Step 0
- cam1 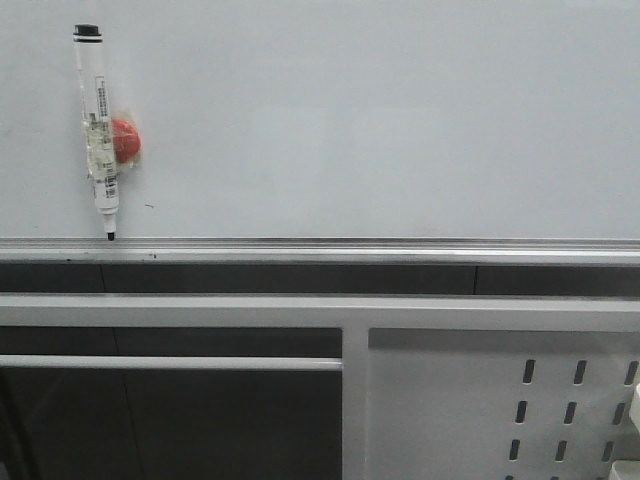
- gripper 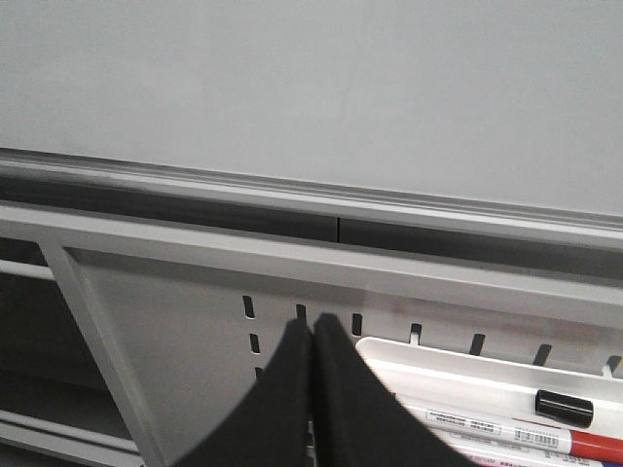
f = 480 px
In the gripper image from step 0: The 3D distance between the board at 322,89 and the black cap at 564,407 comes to 0.26 m.
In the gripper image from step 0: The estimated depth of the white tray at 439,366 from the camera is 0.35 m.
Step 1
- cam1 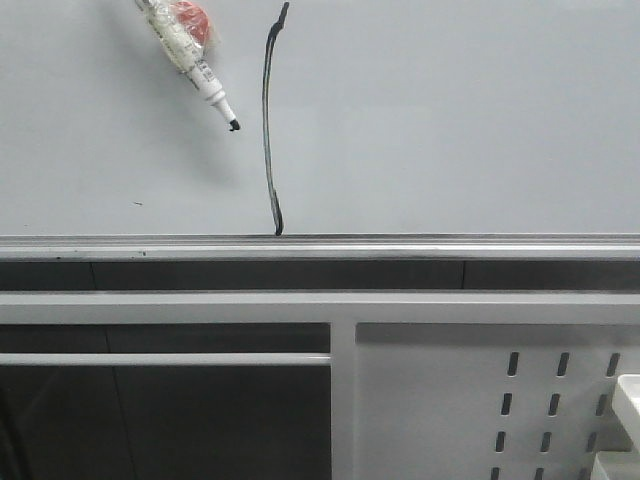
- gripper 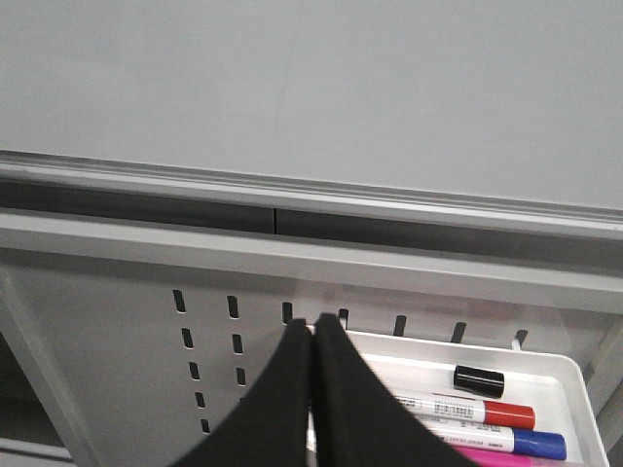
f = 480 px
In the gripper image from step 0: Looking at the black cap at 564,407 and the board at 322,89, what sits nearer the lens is the board.
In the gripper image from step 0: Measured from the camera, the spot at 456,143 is 0.24 m away.
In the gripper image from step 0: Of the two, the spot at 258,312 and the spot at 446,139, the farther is the spot at 258,312.
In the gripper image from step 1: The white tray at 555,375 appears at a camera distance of 0.34 m.
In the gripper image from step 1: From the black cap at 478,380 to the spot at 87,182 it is 0.29 m.
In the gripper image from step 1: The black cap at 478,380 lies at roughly 0.34 m from the camera.
